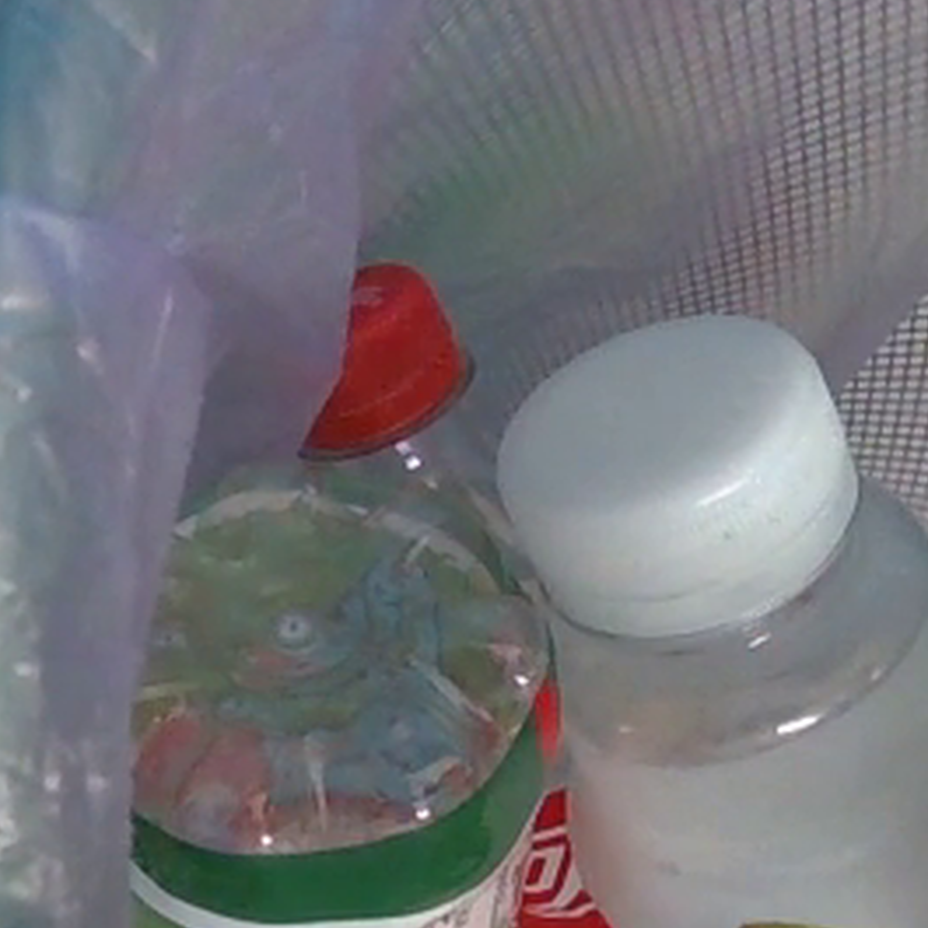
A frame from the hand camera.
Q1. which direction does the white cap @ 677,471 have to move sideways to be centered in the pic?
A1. left

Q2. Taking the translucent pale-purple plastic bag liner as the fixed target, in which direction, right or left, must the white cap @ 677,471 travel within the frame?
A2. left

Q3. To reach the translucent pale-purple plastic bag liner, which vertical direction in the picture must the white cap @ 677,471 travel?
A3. up

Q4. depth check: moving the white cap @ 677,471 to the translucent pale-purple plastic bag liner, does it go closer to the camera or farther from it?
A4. closer

